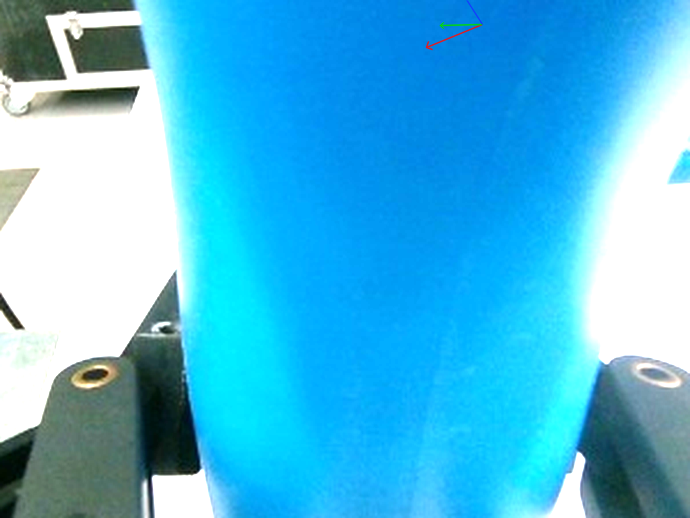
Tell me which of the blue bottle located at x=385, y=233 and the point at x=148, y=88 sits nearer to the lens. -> blue bottle located at x=385, y=233
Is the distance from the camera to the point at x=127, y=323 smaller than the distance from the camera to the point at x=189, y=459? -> no
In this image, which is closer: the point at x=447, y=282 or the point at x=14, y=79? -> point at x=447, y=282
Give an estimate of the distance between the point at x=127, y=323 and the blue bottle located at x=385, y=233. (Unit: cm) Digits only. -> 20.7
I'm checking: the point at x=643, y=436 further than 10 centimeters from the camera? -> no
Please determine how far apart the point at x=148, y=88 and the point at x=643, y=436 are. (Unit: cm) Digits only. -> 44.5
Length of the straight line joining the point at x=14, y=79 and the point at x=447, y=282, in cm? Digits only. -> 212.3
